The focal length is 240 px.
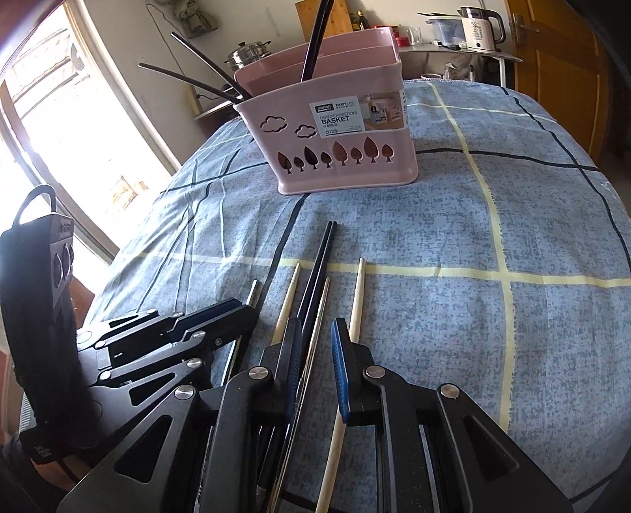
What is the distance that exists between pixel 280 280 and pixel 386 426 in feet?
0.457

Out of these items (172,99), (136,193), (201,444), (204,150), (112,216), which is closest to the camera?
(201,444)

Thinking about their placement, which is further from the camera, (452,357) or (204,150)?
(204,150)

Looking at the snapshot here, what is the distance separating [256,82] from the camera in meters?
0.184

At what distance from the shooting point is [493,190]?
16.0cm

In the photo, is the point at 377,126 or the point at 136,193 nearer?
the point at 377,126

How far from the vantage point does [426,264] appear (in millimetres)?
148

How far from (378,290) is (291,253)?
0.252ft

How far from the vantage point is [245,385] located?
0.231 ft

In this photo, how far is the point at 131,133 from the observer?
100.0cm

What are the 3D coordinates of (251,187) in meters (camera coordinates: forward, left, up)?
(0.281, 0.076, 0.096)

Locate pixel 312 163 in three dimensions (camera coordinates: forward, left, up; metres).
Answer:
(0.216, 0.001, 0.096)

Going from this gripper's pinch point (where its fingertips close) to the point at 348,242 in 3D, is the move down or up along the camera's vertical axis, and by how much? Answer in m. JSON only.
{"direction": "up", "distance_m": 0.054}

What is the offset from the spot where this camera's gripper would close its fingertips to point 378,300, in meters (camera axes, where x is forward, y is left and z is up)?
(0.017, -0.039, 0.015)

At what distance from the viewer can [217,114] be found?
4.286 feet

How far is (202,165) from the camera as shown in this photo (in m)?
0.401

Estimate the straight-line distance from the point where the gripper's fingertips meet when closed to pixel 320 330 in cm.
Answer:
1.9

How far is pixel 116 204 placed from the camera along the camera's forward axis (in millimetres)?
2869

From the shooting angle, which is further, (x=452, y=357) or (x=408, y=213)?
(x=408, y=213)

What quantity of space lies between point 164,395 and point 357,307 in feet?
0.384

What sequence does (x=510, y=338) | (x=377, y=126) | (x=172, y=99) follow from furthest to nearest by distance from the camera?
(x=172, y=99) → (x=377, y=126) → (x=510, y=338)

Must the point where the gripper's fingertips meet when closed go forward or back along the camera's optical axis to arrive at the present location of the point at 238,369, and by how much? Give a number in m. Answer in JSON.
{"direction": "forward", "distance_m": 0.020}

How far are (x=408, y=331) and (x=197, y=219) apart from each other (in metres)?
0.272

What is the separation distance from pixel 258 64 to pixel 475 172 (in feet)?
0.825

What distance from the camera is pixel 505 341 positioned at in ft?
0.331

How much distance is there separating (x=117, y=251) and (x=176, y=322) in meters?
1.284

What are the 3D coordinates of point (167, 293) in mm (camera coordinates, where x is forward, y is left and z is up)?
(220, 152, -29)
